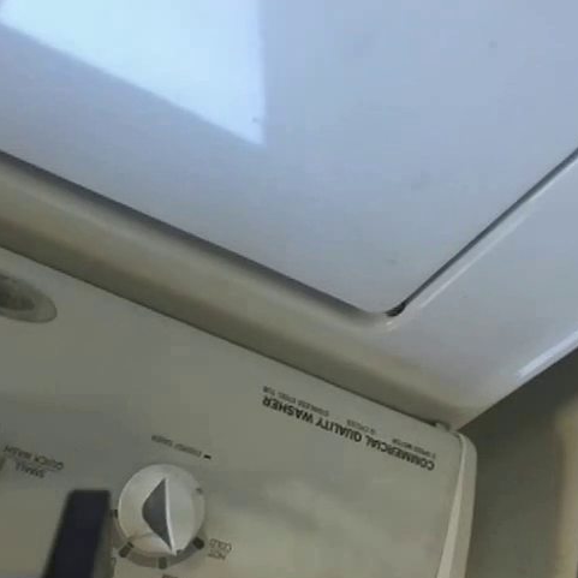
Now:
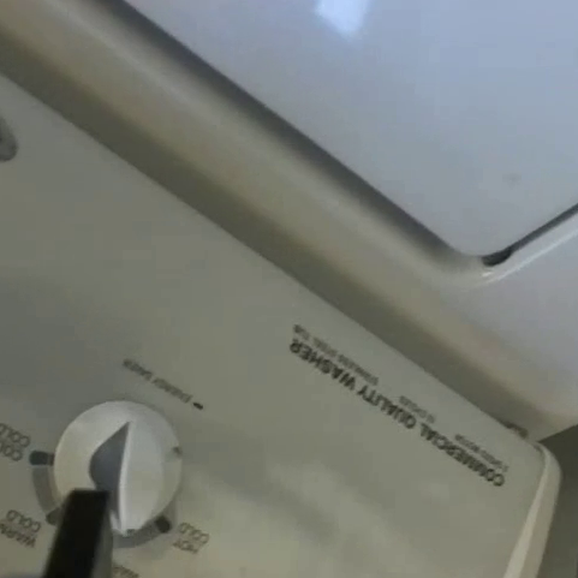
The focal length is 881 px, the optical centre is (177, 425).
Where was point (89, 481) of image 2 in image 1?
[144, 523]
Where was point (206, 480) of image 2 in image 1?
[222, 506]
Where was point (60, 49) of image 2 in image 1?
[68, 233]
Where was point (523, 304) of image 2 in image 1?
[421, 339]
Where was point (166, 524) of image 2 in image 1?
[200, 542]
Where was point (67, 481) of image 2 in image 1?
[129, 526]
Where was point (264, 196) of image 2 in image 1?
[224, 300]
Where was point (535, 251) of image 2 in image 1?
[424, 300]
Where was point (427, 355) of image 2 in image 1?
[363, 384]
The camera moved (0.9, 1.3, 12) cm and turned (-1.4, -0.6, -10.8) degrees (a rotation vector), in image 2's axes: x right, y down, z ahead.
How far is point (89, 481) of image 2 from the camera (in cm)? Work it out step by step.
Match in image 1: (144, 523)
Lens distortion: small
Without the rotation = (144, 523) rotated by (1.4, 0.6, 10.8) degrees = (138, 494)
Parallax in x = 138 - 89 = 49 px
Pixels from centre = 138 - 177 = -39 px
Depth = (focal length × move right - pixels from centre × move ahead) / parallax = (881 × 0.9 - (-39) × 12) / 49 = (792.9 - (-468)) / 49 = 1260.9 / 49 = 25.7 cm
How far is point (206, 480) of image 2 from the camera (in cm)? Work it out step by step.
Match in image 1: (222, 506)
Lens distortion: small
Without the rotation = (222, 506) rotated by (1.4, 0.6, 10.8) degrees = (217, 492)
Parallax in y = 492 - 480 = 12 px
Pixels from centre = 492 - 425 = 67 px
Depth = (focal length × move down - pixels from centre × move ahead) / parallax = (881 × 1.3 - 67 × 12) / 12 = (1145.3 - 804) / 12 = 341.3 / 12 = 28.4 cm
